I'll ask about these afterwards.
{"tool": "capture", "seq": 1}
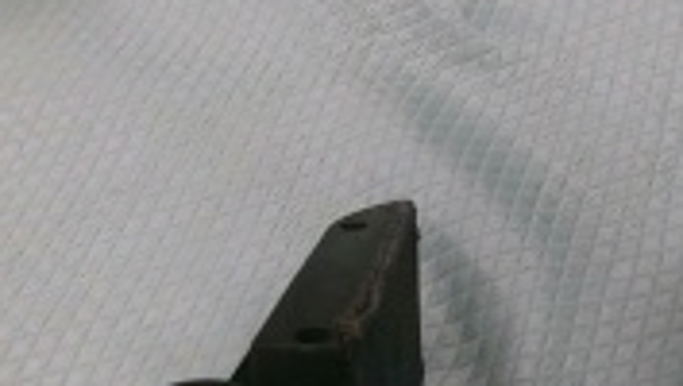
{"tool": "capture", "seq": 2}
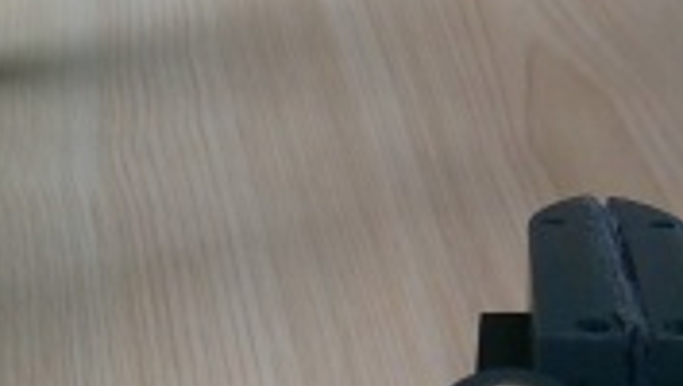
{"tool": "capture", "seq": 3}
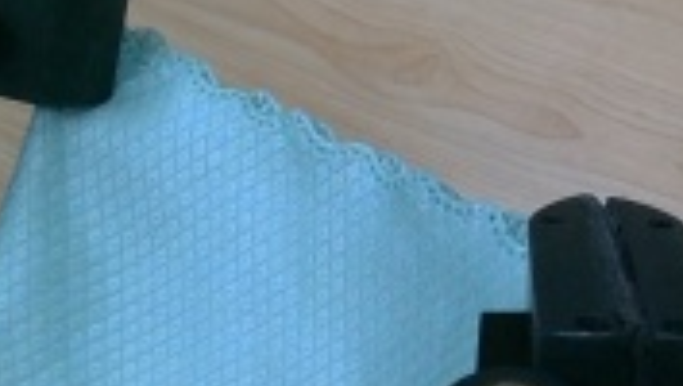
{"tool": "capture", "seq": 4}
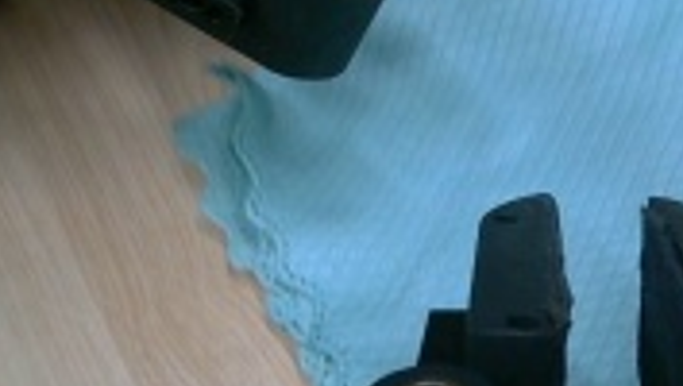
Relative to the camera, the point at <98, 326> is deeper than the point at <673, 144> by 25 mm.
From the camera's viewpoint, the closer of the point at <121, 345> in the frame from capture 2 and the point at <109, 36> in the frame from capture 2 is the point at <121, 345> in the frame from capture 2.
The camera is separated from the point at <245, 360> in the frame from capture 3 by 155 mm.
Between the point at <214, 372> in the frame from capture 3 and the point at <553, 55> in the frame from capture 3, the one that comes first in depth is the point at <214, 372> in the frame from capture 3.
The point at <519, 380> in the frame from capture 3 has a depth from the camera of 72 mm.
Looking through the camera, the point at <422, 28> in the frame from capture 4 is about 183 mm away.
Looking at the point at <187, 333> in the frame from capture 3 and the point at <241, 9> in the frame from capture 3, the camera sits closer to the point at <187, 333> in the frame from capture 3.
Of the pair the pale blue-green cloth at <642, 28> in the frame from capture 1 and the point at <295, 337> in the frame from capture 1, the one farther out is the pale blue-green cloth at <642, 28> in the frame from capture 1.
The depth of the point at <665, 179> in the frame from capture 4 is 137 mm.
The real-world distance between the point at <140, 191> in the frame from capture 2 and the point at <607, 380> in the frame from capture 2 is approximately 138 mm.
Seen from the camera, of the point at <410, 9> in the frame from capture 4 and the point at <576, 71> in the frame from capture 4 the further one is the point at <410, 9> in the frame from capture 4.
